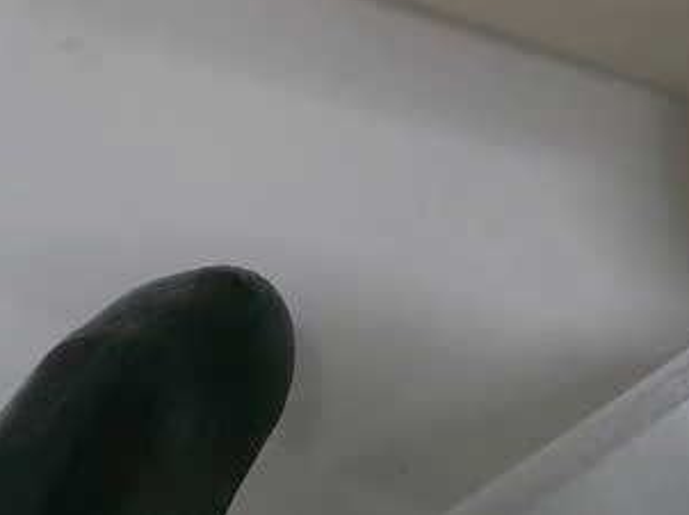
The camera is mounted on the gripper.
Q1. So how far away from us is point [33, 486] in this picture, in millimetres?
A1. 64 mm

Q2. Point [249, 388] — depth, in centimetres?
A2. 9.0 cm

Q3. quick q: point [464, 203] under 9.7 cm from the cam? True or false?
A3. False

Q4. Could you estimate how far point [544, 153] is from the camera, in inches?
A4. 4.9 in

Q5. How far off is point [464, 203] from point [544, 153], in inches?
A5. 0.5 in

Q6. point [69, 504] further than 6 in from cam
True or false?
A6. False

